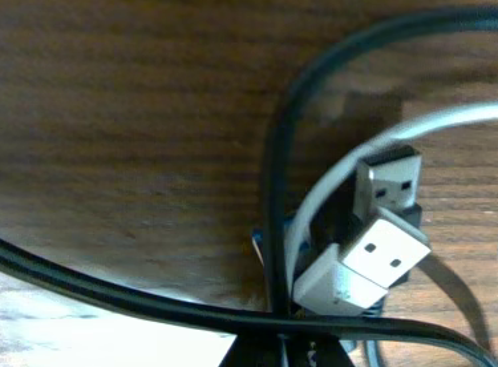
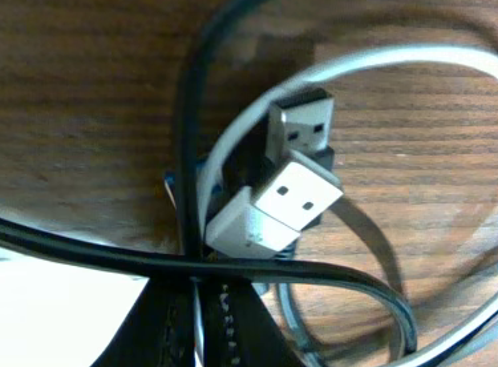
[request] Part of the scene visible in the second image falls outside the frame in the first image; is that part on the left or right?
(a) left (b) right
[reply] b
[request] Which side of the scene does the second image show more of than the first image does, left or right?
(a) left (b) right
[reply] b
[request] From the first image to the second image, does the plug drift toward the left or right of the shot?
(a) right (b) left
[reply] b
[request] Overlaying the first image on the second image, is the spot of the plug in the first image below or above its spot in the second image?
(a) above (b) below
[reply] b
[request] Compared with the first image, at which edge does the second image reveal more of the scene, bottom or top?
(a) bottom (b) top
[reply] a
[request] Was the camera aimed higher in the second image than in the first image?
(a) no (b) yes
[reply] a
